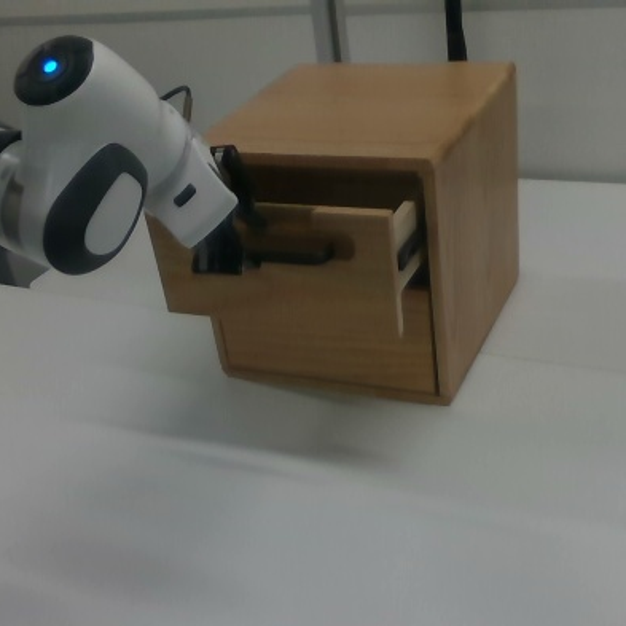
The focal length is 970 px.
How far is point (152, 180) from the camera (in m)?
0.840
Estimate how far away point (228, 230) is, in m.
0.976
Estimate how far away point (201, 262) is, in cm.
96.4
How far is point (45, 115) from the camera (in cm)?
73.9
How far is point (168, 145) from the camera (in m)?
0.830
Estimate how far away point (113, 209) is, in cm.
78.3
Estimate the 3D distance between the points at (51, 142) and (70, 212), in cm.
5.5
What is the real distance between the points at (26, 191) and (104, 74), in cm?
11.1
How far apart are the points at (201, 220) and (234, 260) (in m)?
0.164
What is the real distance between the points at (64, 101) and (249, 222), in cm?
35.5
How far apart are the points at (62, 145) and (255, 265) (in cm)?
33.2
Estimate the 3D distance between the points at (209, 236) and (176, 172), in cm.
11.6
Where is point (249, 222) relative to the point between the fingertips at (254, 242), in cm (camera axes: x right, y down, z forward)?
-0.5, -2.3, 0.1
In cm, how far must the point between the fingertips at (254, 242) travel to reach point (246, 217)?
3.0
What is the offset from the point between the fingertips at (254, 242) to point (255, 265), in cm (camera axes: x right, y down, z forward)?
0.3, 2.6, -1.5
